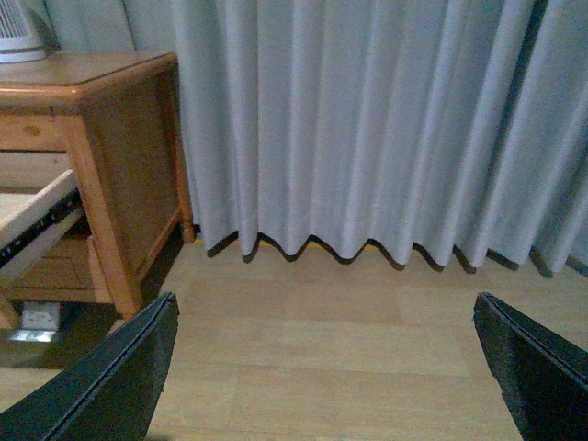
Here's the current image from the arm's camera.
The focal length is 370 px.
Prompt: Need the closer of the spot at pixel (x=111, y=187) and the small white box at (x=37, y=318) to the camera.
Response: spot at pixel (x=111, y=187)

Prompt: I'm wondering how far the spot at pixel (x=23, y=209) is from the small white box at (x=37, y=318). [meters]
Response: 0.419

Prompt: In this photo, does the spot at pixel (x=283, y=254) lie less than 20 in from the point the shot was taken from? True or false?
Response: false

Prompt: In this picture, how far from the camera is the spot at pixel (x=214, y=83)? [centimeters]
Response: 77.7

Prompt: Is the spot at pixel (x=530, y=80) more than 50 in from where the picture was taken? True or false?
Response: false

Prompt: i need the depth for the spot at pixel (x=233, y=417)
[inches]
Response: 24.7

